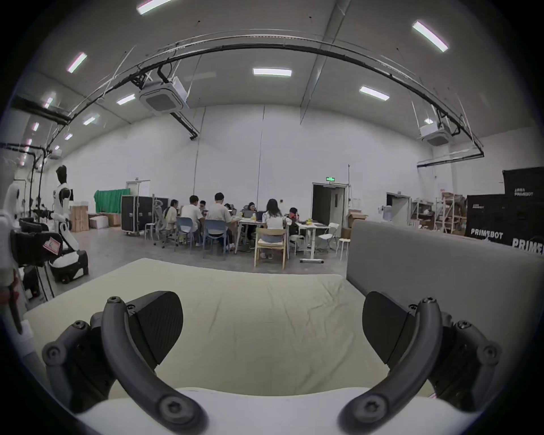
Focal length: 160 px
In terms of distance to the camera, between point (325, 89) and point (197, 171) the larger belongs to point (197, 171).
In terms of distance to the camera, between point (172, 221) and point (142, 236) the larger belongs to point (142, 236).
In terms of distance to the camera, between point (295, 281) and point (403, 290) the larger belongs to point (295, 281).
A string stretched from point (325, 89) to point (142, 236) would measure 8.20 meters.
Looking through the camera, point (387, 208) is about 4.01 meters away.
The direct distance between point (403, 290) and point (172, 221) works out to 4.28 meters.
